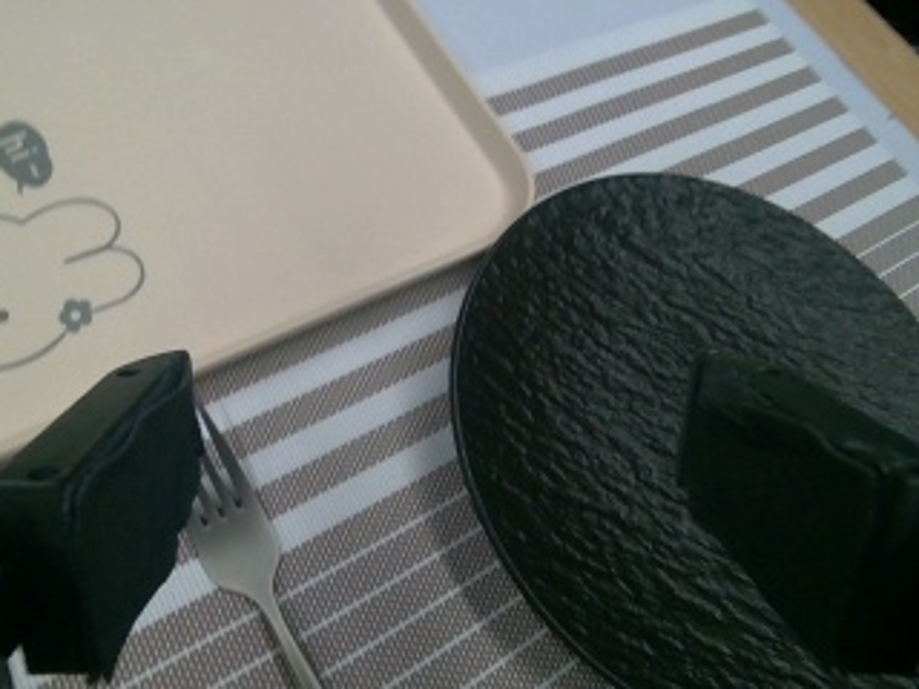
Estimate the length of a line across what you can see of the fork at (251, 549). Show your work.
Real size: about 2.3 cm
Edge pixels: (208, 572), (277, 537)
Apparent size = sqrt((277 - 208)^2 + (572 - 537)^2) = 77 px
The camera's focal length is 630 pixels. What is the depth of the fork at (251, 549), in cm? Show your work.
Distance = focal length * real size / apparent size = 630 * 2.3 / 77 = 18.8 cm
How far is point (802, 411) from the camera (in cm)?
7.4
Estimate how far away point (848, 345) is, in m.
0.255
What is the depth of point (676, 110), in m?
0.315
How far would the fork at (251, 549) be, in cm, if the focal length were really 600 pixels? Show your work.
Distance = focal length * real size / apparent size = 600 * 2.3 / 77 = 17.9 cm
